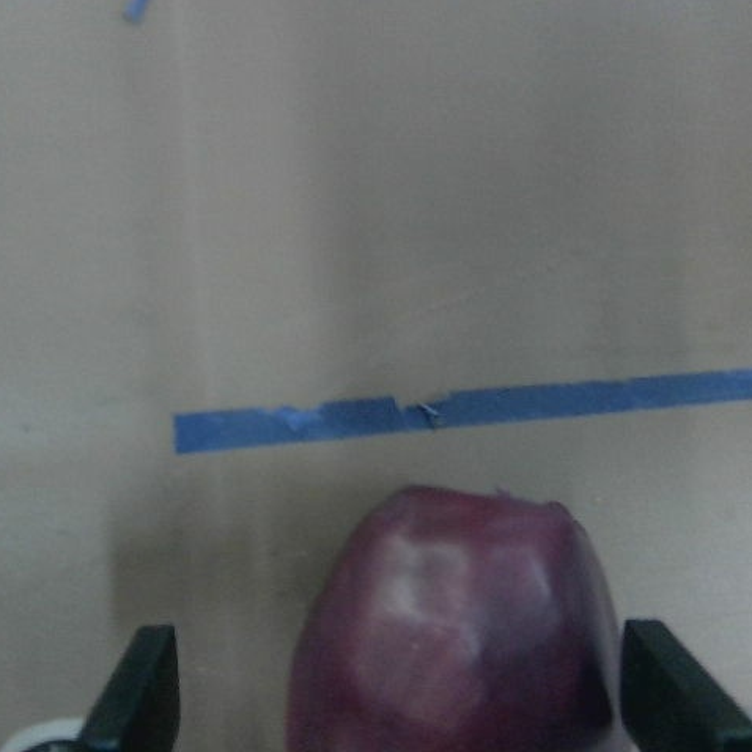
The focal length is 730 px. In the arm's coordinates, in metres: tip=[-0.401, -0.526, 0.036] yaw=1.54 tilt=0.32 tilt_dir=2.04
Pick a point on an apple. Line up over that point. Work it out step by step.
Apple: at (460, 626)
Where the gripper would land: (394, 638)
Offset right in the image ≈ 0.012 m
Offset up in the image ≈ 0.003 m
Image right, in the arm's axes = (cos(yaw), sin(yaw)) = (cos(1.54), sin(1.54)) = (0.031, 1.000)
Image up, in the arm's axes = (-sin(yaw), cos(yaw)) = (-1.000, 0.031)
Move = offset right × image right + offset up × image up = 0.012 × (0.031, 1.000) + 0.003 × (-1.000, 0.031) = (-0.003, 0.012) m
New position = tip + move = (-0.401, -0.526) + (-0.003, 0.012) = (-0.404, -0.514) m
Length of the move = √((-0.003)² + 0.012²) = 0.012 m
Already lined up (within 0.02 m)? 0.012 < 0.02, so yes
